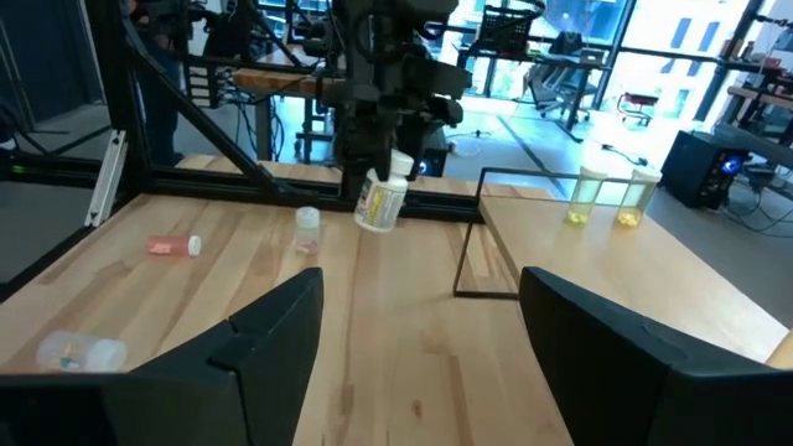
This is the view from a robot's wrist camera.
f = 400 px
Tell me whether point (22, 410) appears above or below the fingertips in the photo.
Below

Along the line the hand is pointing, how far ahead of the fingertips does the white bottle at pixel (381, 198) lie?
34.3 cm

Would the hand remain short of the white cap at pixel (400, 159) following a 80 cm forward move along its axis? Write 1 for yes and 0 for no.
0

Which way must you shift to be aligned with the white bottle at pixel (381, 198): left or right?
Left

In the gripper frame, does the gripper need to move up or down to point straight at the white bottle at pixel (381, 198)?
Down

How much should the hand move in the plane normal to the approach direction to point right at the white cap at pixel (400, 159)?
0.4 cm to the left, then 4.2 cm down

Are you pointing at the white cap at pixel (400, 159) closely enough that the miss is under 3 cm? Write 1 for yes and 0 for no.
0

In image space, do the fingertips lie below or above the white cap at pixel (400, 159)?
Below

